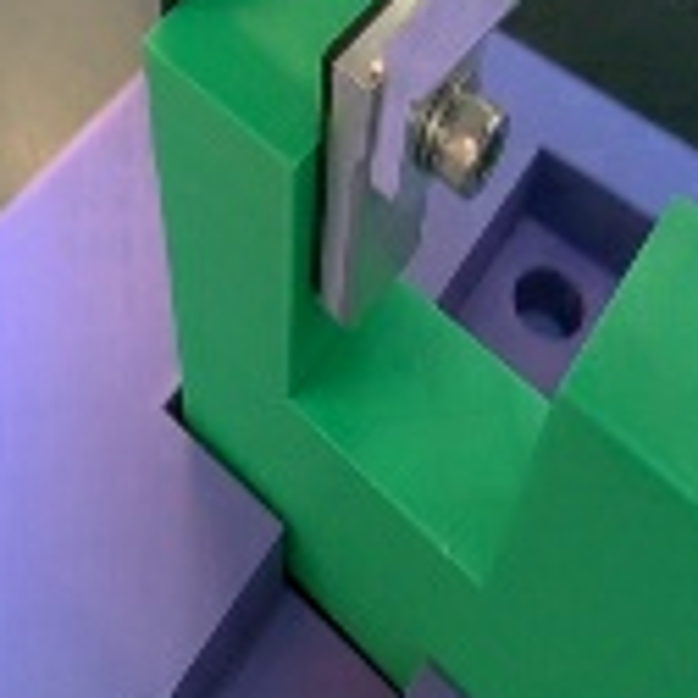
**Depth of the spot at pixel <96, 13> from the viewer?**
Approx. 13.0 inches.

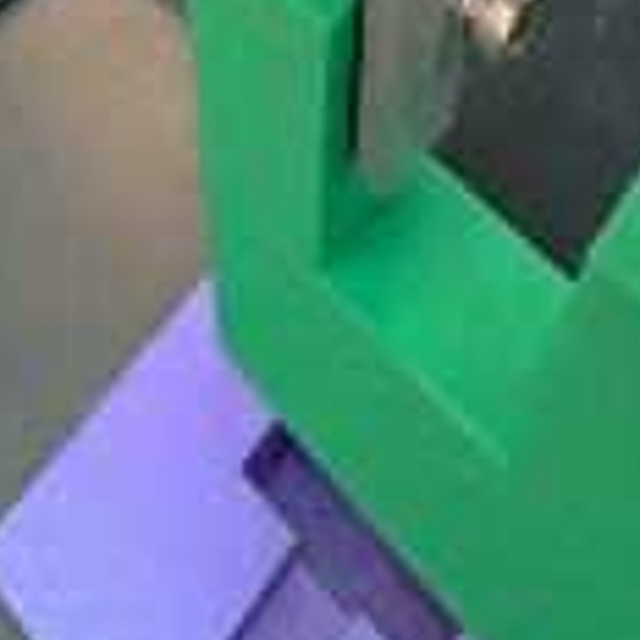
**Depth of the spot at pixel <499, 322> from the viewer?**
Approx. 6.1 inches.

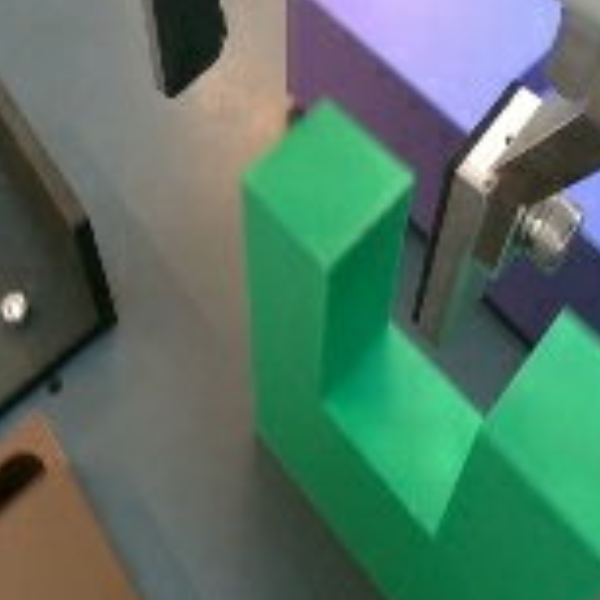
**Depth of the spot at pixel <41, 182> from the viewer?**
Approx. 8.6 inches.

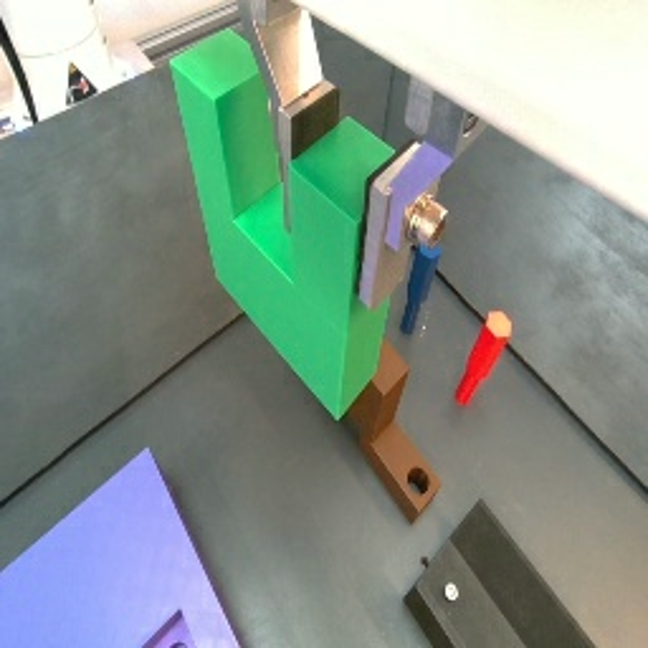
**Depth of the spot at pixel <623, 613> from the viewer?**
Approx. 13.1 inches.

